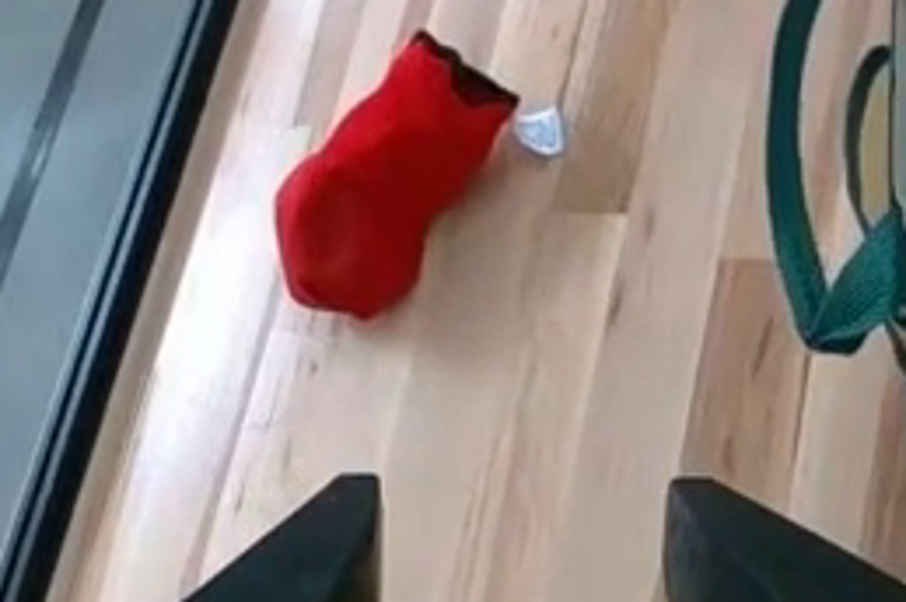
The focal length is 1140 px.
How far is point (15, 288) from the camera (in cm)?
202.9
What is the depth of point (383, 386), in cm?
53.1
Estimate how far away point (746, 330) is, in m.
0.453
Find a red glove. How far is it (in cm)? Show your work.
Position in the image: (365, 197)
Edges: (307, 307), (453, 51)
Span in pixels = √((453 − 307)² + (307 − 51)²) = 295 px
Real span ≈ 13.2 cm
Distance = focal length × real span / span in pixels = 1140 × 13.2 / 295 = 51.0 cm
